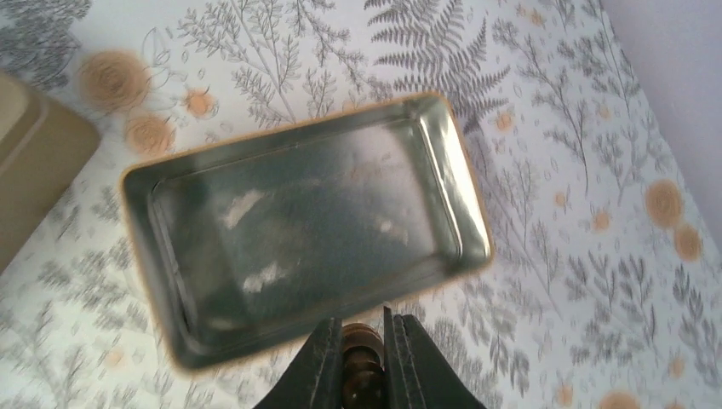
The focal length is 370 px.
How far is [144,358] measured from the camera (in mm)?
224

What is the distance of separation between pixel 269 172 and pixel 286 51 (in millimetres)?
88

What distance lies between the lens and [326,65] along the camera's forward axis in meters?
0.263

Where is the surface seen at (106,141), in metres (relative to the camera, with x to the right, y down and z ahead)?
(-0.163, -0.042, 0.230)

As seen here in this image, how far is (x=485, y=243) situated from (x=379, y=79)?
5.58 inches

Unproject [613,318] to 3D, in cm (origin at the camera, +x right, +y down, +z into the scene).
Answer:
(20.3, 8.9, 29.3)

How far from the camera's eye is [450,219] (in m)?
0.272

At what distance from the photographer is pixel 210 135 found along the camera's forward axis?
24.2 cm

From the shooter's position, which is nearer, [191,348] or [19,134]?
[19,134]

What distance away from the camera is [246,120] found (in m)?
0.248

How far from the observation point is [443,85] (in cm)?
27.9

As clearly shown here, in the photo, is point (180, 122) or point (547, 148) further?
point (547, 148)

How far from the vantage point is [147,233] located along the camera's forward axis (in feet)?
0.725

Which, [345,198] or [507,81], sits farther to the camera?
[507,81]

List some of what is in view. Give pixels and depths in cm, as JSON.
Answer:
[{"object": "open golden rectangular tin", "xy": [306, 230], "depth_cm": 25.0}]

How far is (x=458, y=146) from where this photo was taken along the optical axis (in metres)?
0.257

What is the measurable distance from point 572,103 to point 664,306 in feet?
0.613

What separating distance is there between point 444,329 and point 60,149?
263mm
